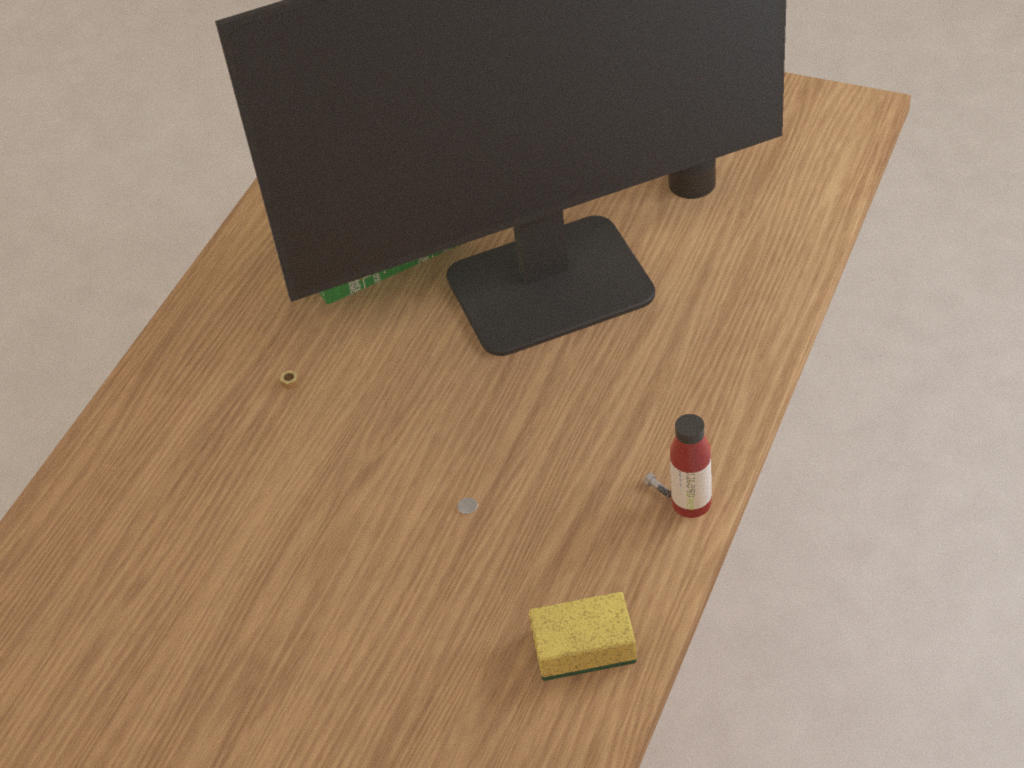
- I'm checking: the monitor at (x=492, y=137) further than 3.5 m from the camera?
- no
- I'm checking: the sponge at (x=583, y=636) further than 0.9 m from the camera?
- yes
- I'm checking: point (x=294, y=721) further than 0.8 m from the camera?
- yes
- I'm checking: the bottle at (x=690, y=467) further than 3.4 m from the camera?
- no
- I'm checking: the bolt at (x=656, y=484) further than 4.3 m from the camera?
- no
